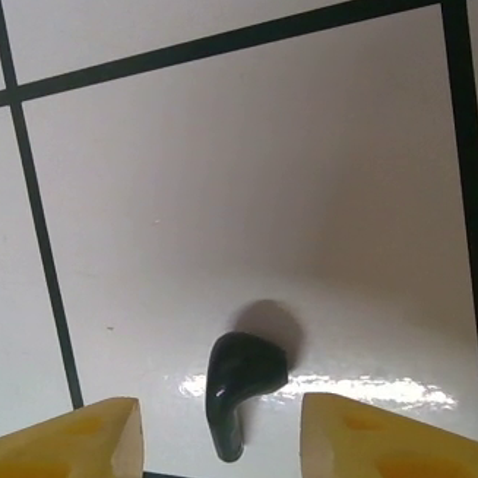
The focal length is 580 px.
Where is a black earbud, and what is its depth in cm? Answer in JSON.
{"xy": [241, 382], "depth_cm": 11.5}
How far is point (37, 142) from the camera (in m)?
0.140
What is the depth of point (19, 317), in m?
0.155
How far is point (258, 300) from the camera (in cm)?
12.2
